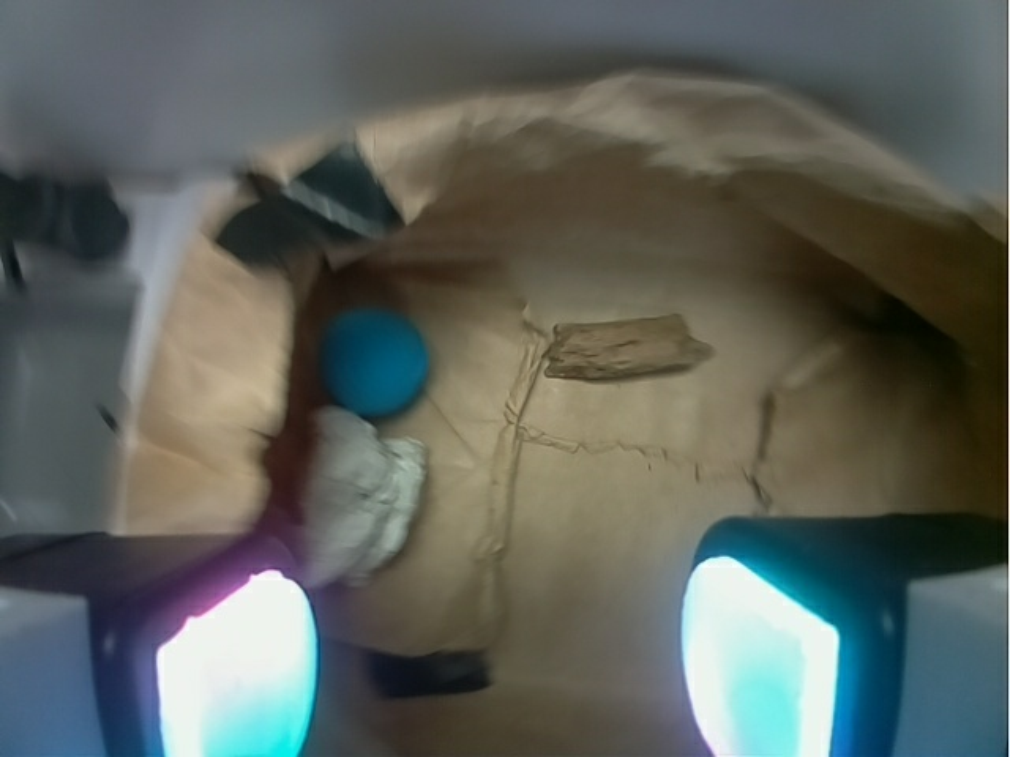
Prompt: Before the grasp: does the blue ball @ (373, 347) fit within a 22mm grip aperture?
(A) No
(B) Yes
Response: A

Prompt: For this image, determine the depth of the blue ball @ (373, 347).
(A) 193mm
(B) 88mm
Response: A

